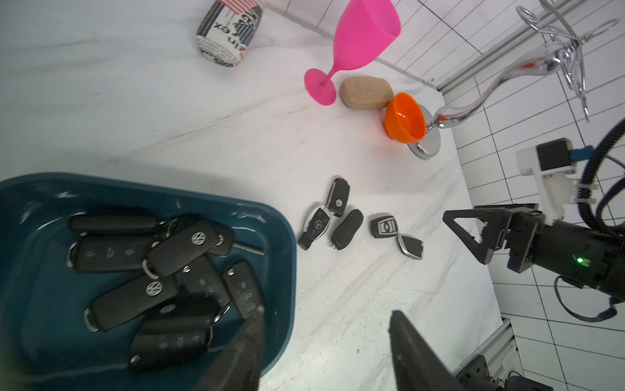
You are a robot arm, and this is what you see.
Do you need to move left to be aligned with the dark rounded car key at (101,253)? Yes or no?
yes
How much farther forward along the tool axis is the dark rounded car key at (101,253) than the fingertips in cm?
The gripper's remaining advance to be level with the dark rounded car key at (101,253) is 9 cm.
